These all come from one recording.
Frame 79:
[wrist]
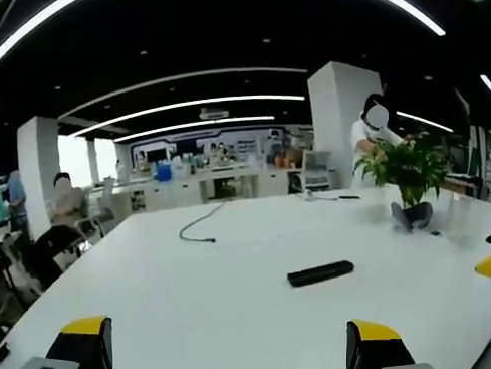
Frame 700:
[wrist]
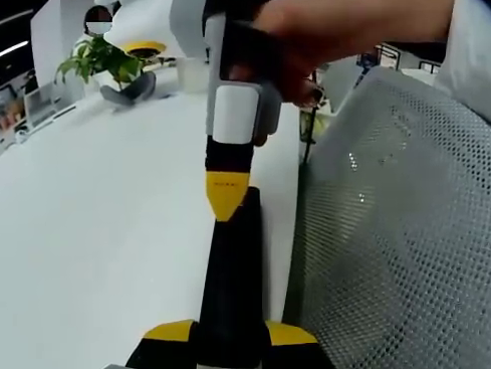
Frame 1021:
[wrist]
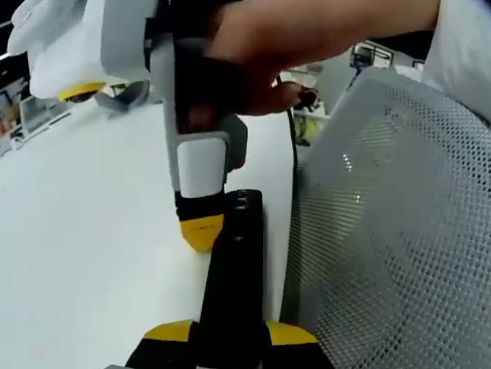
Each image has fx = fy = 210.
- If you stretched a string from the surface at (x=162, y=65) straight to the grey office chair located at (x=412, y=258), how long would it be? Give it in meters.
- 0.15 m
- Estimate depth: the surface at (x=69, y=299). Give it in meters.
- Approximately 0.11 m.
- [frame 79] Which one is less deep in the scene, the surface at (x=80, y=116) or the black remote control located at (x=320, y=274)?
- The black remote control located at (x=320, y=274), by the look of it.
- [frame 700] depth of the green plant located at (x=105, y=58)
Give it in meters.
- 0.45 m or so.
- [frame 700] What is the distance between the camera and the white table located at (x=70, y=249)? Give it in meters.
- It's about 0.15 m away.
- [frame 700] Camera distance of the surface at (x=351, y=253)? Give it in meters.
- It's about 0.14 m away.
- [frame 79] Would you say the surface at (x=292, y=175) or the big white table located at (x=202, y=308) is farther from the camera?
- That would be the surface at (x=292, y=175).
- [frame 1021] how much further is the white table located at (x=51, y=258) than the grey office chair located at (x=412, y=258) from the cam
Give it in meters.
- The white table located at (x=51, y=258) is 0.05 m farther back.
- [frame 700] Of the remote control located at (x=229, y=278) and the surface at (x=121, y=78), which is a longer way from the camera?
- The surface at (x=121, y=78) is deeper.
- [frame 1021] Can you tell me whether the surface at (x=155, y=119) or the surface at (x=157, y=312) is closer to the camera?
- I'd say the surface at (x=157, y=312).
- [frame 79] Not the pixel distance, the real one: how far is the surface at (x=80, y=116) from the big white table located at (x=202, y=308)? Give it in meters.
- 4.63 m
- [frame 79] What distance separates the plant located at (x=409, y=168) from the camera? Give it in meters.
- 0.58 m.
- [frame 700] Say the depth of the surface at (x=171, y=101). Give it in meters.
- I'd estimate 0.51 m.
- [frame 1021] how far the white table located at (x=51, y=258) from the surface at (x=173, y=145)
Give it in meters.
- About 0.20 m.
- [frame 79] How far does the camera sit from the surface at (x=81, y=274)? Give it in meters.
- Estimated at 0.43 m.
